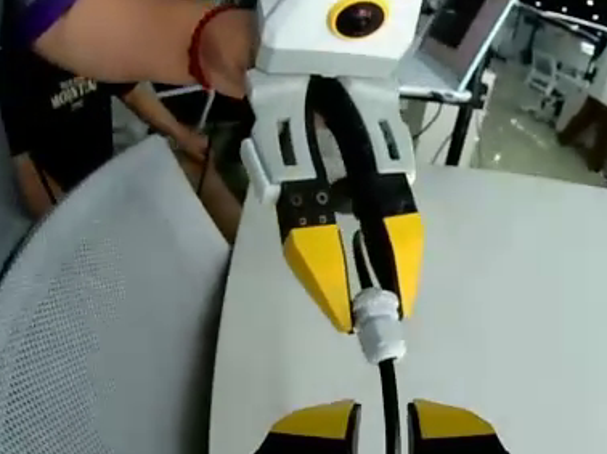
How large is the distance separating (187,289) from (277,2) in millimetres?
279

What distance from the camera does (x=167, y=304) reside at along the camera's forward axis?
29.9 centimetres

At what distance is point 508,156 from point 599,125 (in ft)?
4.21

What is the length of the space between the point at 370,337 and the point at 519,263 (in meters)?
0.38

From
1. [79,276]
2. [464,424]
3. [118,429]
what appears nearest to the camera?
[464,424]

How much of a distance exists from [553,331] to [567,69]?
537.9cm

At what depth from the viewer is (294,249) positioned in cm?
14.2

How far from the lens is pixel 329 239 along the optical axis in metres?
0.14

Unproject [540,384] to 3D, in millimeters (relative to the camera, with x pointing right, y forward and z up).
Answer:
(231, 255, -161)

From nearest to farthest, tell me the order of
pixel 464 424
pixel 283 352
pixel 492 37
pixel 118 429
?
pixel 464 424 → pixel 118 429 → pixel 283 352 → pixel 492 37

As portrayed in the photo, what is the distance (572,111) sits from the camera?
111.77 inches

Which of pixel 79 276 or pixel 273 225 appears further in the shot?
pixel 273 225

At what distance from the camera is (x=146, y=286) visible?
28.2cm

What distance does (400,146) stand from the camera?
6.50 inches

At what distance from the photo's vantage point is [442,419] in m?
0.08

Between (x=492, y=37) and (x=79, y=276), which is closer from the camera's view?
(x=79, y=276)

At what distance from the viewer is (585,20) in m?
3.14

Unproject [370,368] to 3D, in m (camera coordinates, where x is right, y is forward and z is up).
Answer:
(0.057, 0.287, -0.129)

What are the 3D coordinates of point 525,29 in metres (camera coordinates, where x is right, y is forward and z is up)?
(3.349, 3.919, 3.273)

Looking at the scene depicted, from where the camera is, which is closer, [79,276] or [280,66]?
[280,66]

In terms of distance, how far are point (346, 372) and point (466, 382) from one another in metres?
0.12

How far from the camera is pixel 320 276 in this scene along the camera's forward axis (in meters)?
0.14

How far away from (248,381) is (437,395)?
0.17m
